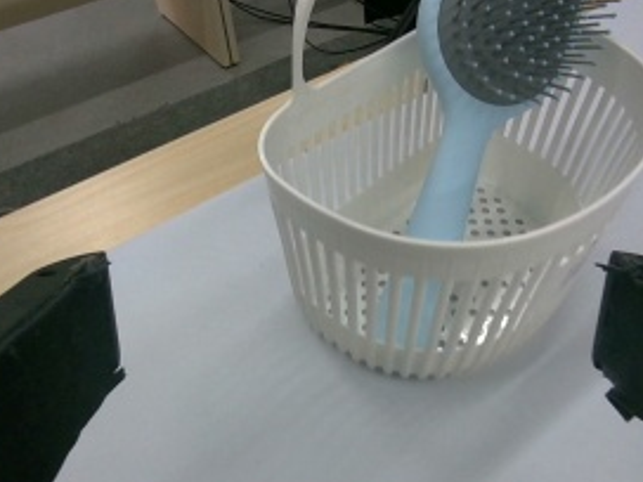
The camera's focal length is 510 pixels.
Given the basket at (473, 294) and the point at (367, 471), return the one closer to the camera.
basket at (473, 294)
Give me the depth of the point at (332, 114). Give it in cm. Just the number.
22.4
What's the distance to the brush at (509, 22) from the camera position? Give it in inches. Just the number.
7.7
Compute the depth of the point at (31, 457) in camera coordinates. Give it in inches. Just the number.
2.7
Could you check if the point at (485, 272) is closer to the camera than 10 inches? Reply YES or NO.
YES
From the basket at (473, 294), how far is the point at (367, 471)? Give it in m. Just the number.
0.089
